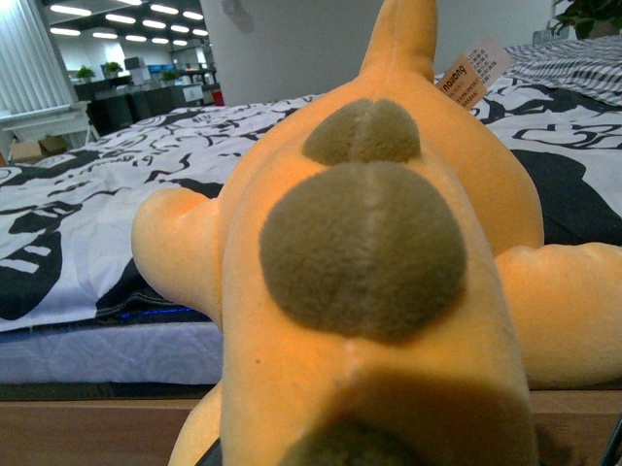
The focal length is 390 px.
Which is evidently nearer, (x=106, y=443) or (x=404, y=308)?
(x=404, y=308)

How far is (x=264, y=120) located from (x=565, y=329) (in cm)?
87.4

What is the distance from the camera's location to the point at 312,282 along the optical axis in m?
0.079

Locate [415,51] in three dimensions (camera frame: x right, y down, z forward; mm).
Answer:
(42, -75, 155)

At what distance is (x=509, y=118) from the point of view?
47.7cm

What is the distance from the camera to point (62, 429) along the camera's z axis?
33.4cm

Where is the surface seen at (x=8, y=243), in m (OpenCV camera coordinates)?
(-0.285, 0.006, 0.361)

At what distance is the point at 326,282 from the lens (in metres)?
0.078

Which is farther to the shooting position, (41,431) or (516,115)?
(516,115)

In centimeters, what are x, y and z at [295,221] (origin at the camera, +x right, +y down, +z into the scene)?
(-0.3, -0.3, 8.1)

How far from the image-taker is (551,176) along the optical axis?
0.286 meters

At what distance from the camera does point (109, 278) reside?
11.07 inches

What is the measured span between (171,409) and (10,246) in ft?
0.714

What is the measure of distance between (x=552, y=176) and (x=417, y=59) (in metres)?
0.191

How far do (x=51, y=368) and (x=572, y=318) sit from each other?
36.6 centimetres

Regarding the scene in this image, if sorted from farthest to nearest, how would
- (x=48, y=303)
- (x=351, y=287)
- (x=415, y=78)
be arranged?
(x=48, y=303) > (x=415, y=78) > (x=351, y=287)

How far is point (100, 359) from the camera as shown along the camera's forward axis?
30.4cm

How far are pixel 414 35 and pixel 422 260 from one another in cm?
11.5

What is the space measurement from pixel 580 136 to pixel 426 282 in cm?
38.5

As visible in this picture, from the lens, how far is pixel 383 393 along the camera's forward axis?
7.8 cm

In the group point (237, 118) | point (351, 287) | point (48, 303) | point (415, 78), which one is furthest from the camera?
point (237, 118)

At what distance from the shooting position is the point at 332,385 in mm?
78

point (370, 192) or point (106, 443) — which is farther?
point (106, 443)
